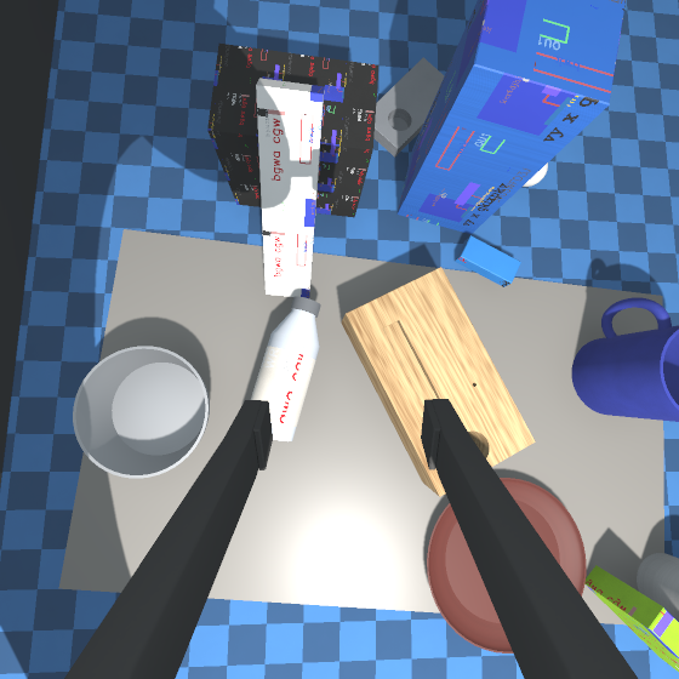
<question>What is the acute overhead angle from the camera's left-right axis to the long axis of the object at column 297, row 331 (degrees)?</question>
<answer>74</answer>
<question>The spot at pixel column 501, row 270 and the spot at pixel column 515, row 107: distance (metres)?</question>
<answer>0.199</answer>
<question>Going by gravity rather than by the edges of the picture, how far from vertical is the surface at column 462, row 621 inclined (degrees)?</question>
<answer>68</answer>
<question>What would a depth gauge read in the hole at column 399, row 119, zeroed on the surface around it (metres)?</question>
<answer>0.015</answer>
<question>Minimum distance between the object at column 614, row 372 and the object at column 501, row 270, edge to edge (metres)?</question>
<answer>0.101</answer>
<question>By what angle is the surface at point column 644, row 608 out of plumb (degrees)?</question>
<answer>0</answer>
